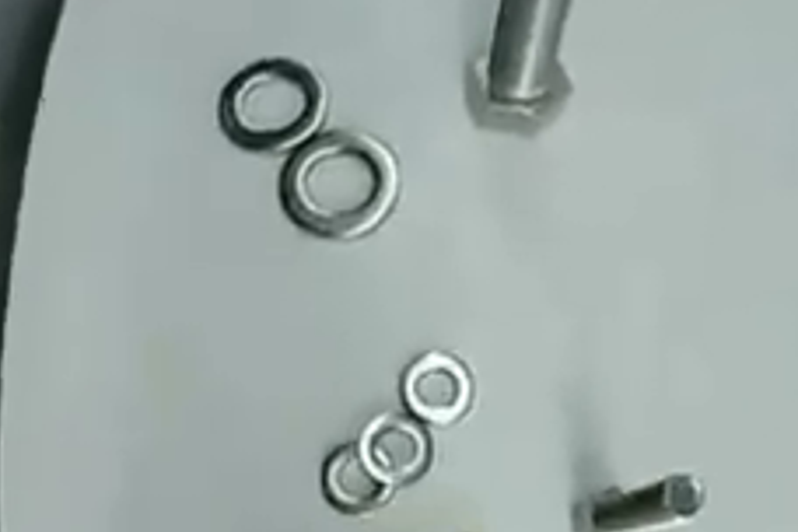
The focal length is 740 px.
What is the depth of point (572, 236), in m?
0.220
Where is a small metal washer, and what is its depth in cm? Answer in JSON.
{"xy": [274, 71], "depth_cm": 23.9}
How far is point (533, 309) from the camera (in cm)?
21.1
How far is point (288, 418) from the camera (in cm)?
19.7
